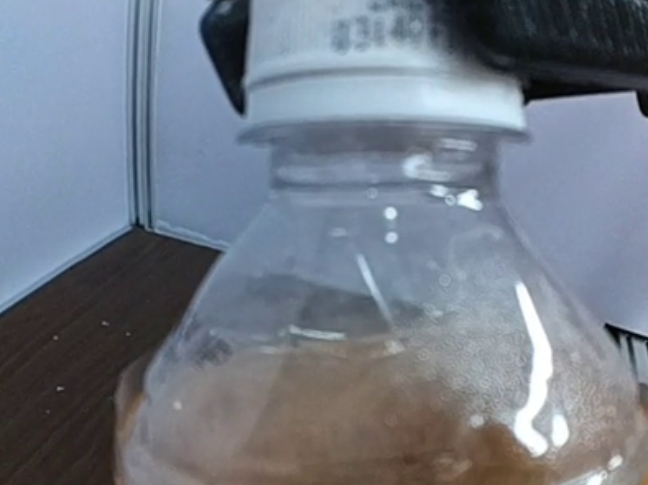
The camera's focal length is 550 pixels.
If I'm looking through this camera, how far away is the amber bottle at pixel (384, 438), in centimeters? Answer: Roughly 5.6 cm from the viewpoint.
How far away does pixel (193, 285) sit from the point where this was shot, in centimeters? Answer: 67.0 cm or so.
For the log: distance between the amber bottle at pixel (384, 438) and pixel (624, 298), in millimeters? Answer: Roughly 697 mm.
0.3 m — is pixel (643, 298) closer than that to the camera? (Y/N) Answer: N
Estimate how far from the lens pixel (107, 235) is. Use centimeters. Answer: Approximately 78.4 cm.
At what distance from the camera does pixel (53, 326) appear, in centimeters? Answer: 56.6 cm or so.
